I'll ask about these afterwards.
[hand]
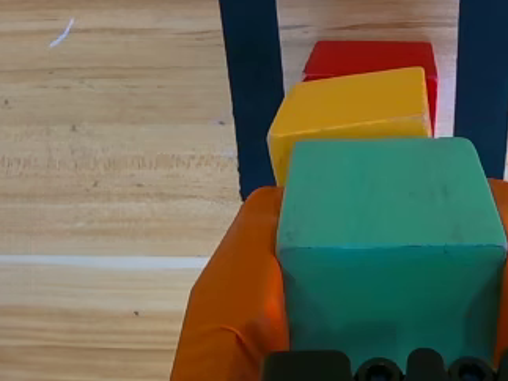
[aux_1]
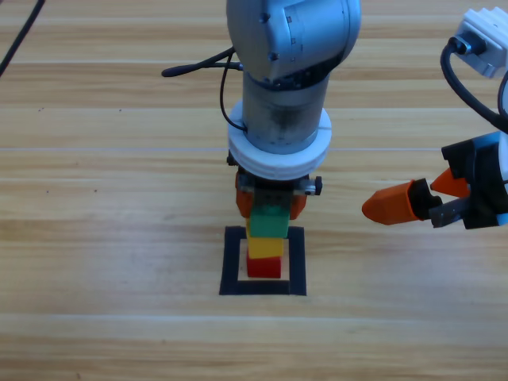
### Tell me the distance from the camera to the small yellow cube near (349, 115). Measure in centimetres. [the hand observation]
around 15 centimetres

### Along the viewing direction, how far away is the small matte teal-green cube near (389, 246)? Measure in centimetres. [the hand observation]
around 11 centimetres

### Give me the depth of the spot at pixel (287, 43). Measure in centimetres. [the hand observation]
around 22 centimetres

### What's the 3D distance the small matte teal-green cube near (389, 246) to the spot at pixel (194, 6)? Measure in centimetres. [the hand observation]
around 14 centimetres

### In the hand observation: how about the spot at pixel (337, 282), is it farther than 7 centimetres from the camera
yes

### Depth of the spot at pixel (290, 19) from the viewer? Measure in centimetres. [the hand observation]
around 21 centimetres

